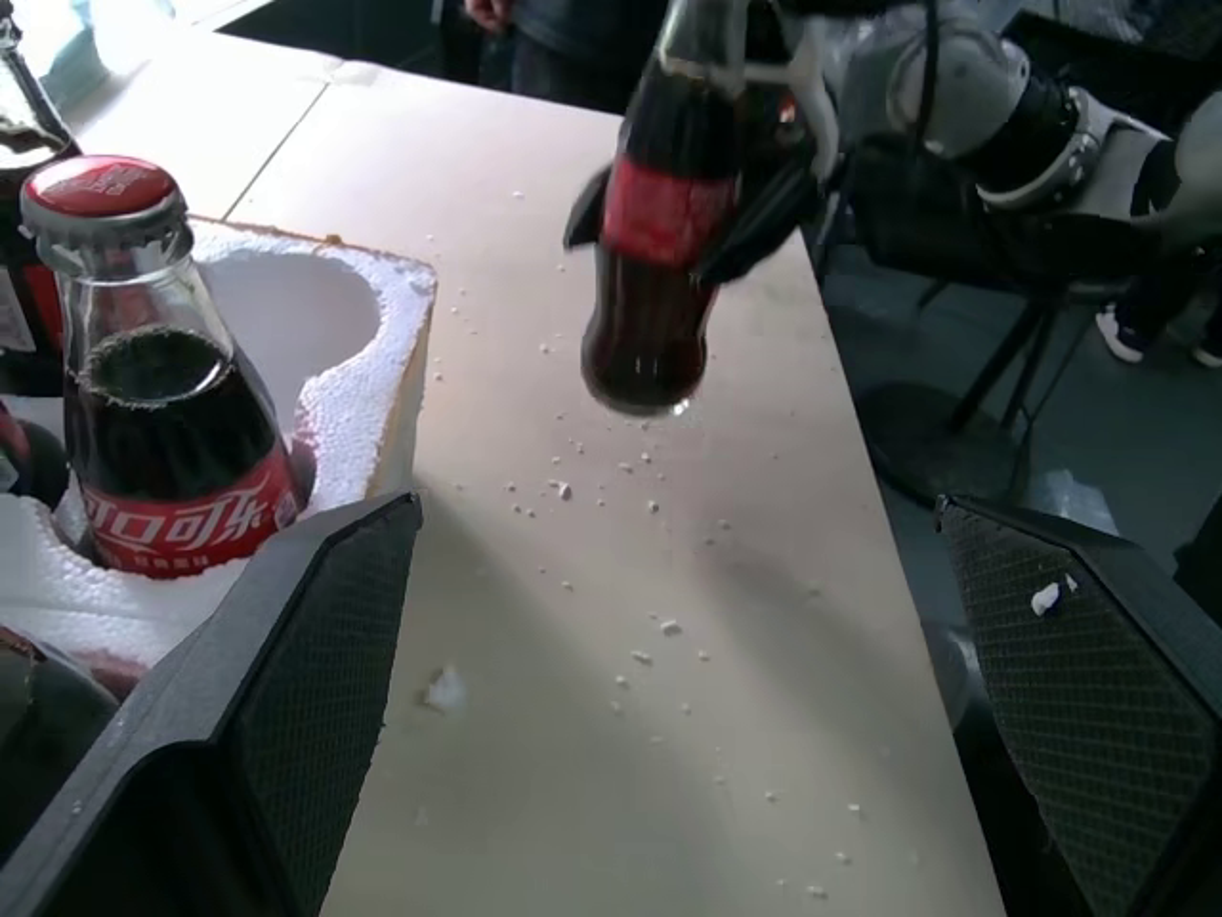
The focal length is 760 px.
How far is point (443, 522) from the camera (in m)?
0.330
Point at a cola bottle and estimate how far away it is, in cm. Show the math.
Location: (176, 447)
Edges: (103, 157), (207, 566)
Size in the image = √((207 - 103)² + (566 - 157)²) = 422 px
Physical size ≈ 9.8 cm
Distance = focal length · physical size / size in the image = 760 · 9.8 / 422 = 17.6 cm
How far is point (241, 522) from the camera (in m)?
0.194
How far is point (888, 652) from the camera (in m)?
0.329
